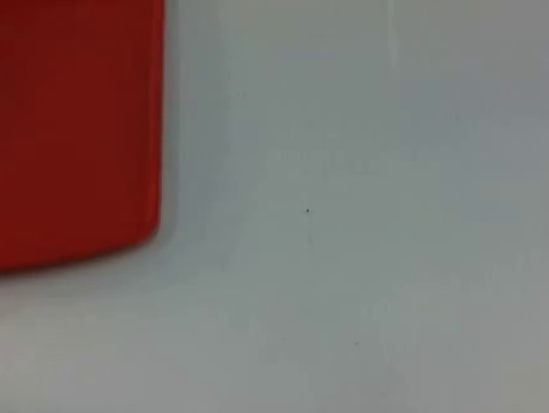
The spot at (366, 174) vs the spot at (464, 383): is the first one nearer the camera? No
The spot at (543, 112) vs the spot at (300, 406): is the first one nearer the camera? No
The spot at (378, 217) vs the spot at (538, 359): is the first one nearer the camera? No
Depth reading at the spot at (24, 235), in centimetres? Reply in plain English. The camera's distance to the spot at (24, 235) comes out to 51.7 cm.
